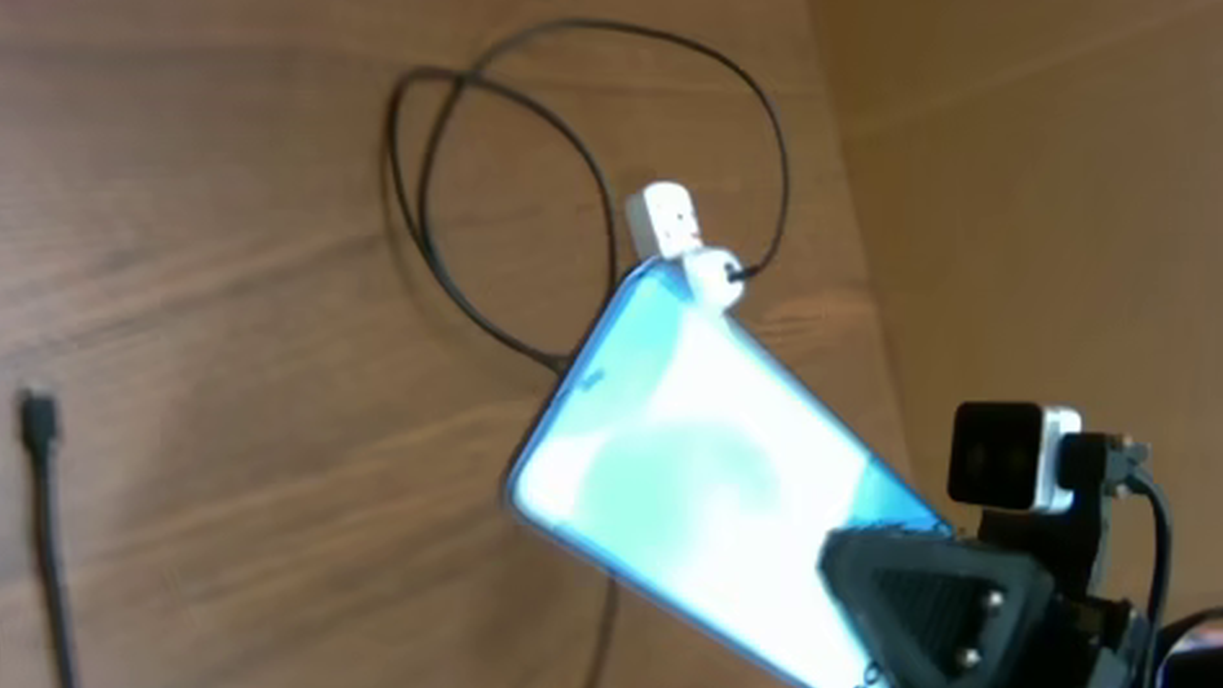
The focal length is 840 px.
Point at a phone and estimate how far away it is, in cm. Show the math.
Location: (694, 474)
Opposite edges: (680, 612), (812, 396)
Size in the image = sqrt((812 - 680)**2 + (612 - 396)**2) = 253 px
True size ~ 7.3 cm
Depth = focal length * true size / size in the image = 840 * 7.3 / 253 = 24.2 cm
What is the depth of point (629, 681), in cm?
60.2
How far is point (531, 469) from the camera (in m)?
0.199
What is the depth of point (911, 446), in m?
1.006
